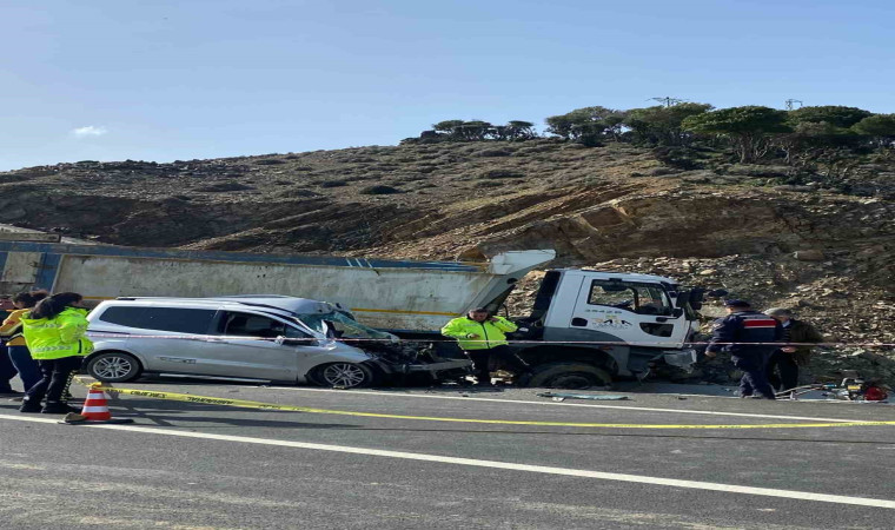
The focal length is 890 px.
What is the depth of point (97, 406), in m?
8.29
